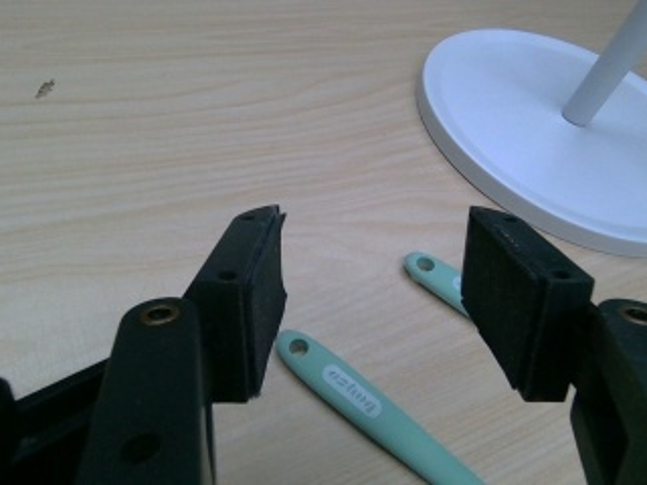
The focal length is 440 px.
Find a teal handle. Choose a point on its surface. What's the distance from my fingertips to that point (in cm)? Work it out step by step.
Where the fingertips would meet: pixel (382, 272), depth ≈ 11.4 cm
Teal handle: pixel (340, 386), depth ≈ 15.6 cm
Forward = object depth - fingertip depth = 15.6 - 11.4 = 4.2 cm
Right of the fingertips ≈ -1.1 cm
Down from the fingertips ≈ 4.4 cm
Total distance = √(forward² + right² + down²) = √(4.2² + (-1.1)² + 4.4²) = 6.2 cm
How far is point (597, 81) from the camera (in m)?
0.263
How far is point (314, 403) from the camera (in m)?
0.158
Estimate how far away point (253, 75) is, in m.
0.266
